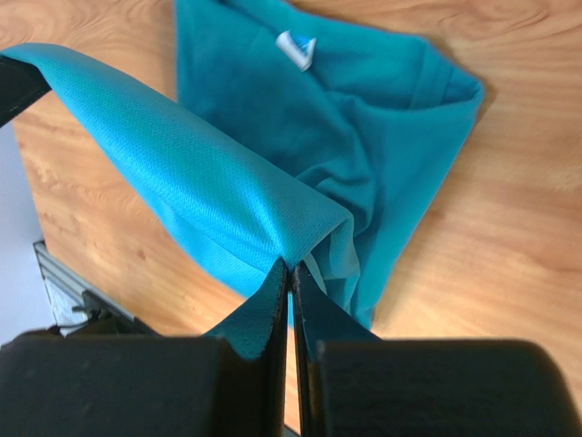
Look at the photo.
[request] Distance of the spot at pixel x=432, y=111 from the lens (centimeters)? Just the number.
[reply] 19.7
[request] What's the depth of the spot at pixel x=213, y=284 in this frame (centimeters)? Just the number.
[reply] 39.6
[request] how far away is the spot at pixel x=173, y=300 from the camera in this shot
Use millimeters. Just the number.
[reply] 462
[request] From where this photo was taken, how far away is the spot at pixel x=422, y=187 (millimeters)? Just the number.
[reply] 214
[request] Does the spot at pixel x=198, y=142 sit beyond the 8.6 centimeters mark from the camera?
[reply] yes
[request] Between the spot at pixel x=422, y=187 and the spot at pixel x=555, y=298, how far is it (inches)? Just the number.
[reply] 3.4
